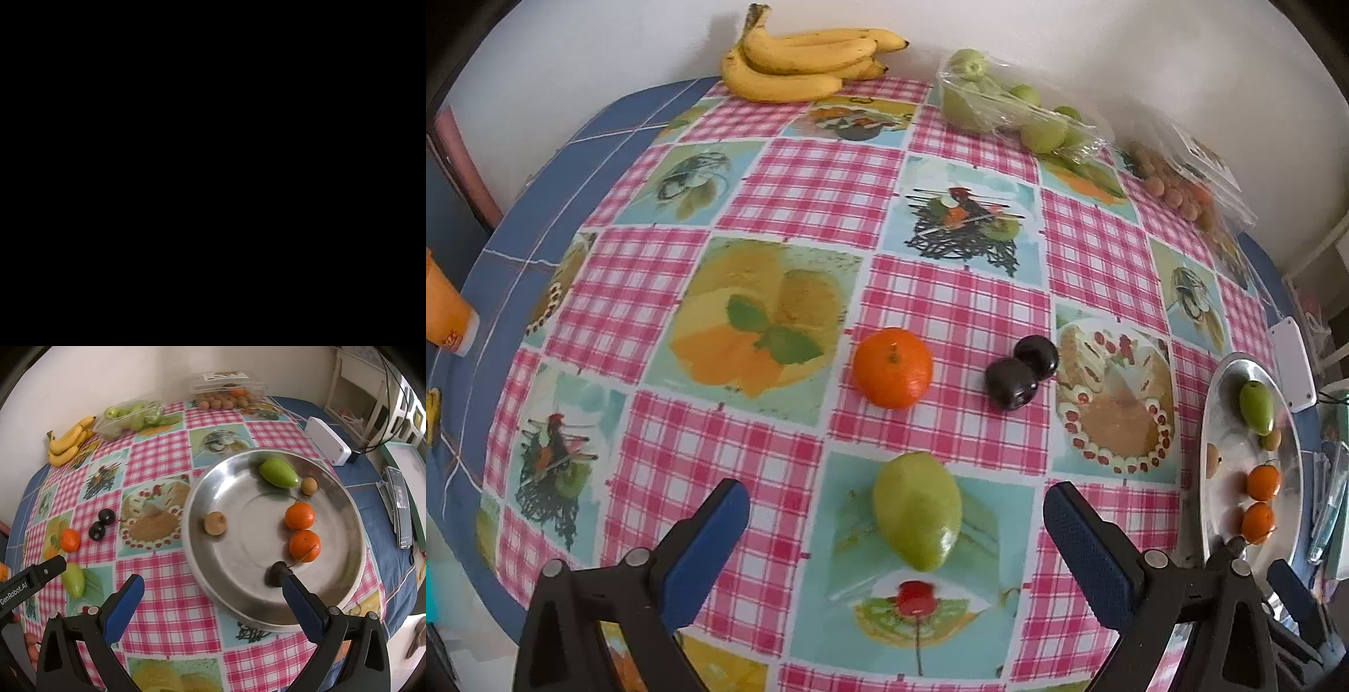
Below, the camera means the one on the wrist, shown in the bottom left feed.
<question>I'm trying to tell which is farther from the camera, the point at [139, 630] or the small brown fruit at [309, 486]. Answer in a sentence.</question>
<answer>The small brown fruit at [309, 486] is further away.</answer>
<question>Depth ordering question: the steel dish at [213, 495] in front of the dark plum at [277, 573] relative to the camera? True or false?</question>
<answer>false</answer>
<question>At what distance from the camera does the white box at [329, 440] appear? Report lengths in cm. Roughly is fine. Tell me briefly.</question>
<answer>Somewhere near 21 centimeters.</answer>
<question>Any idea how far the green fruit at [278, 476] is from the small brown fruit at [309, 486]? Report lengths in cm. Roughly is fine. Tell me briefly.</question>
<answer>About 5 centimeters.</answer>
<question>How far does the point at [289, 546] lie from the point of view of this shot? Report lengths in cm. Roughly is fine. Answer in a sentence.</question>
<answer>It's 18 centimeters away.</answer>
